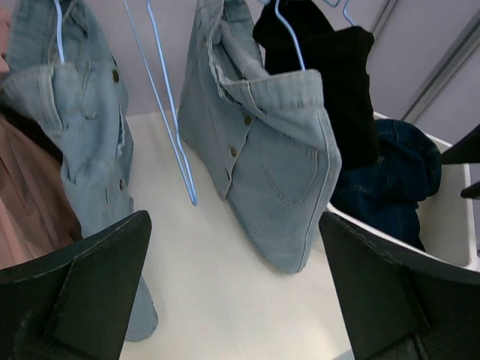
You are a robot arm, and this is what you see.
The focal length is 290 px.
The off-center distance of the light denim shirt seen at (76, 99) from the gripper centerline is 142 mm to the left.
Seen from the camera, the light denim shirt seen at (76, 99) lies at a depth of 251 mm.
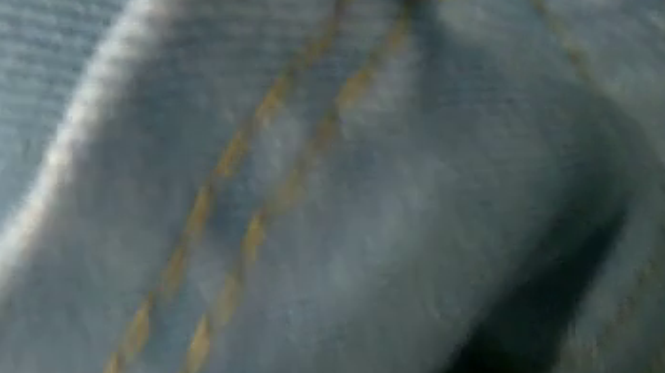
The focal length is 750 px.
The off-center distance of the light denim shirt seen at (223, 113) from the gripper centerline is 5 mm to the left.
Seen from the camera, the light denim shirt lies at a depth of 77 mm.
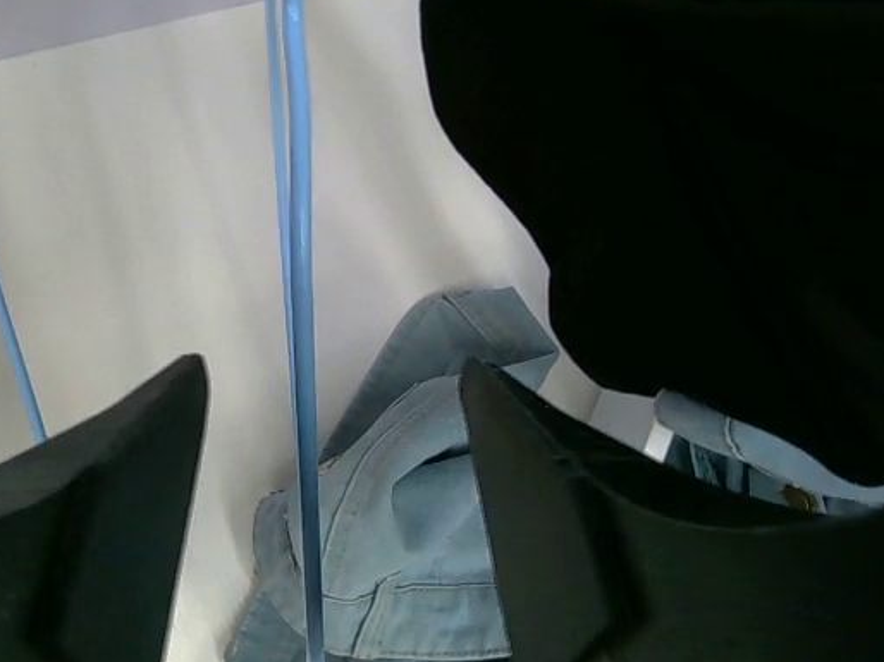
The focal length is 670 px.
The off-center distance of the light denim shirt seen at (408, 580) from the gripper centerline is 36 mm to the right.
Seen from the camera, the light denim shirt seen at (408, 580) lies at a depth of 386 mm.
